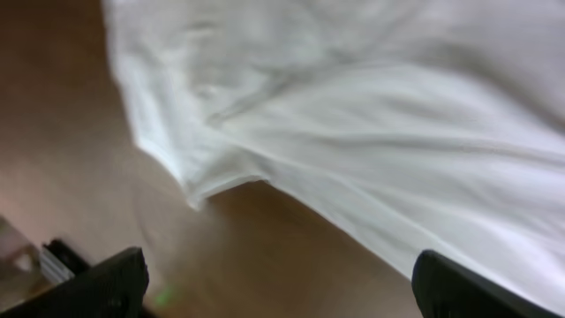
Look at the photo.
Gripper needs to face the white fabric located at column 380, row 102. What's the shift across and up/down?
6.8 cm right and 2.4 cm up

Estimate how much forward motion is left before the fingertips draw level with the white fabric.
12.4 cm

